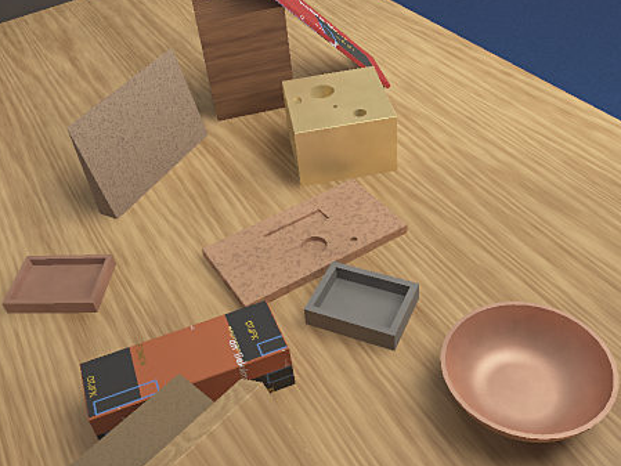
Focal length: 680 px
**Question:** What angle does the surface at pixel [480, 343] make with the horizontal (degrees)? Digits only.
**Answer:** 47

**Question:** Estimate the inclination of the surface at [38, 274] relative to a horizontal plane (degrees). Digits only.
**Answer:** 1

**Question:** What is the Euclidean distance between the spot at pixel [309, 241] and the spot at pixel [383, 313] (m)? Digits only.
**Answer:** 0.106

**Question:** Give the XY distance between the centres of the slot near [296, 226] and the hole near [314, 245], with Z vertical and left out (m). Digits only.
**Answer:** 0.030

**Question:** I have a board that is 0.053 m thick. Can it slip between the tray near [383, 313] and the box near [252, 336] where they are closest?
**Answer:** no

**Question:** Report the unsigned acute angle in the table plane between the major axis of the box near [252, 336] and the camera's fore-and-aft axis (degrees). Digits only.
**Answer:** 73

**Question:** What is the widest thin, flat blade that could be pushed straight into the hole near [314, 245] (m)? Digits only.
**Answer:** 0.023

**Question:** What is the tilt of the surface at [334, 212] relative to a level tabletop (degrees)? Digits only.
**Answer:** 1

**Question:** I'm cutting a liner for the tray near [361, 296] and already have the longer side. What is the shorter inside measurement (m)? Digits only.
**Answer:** 0.045

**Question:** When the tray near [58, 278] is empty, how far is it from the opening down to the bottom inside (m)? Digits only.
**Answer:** 0.008

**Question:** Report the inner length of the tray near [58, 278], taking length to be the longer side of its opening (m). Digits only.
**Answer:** 0.073

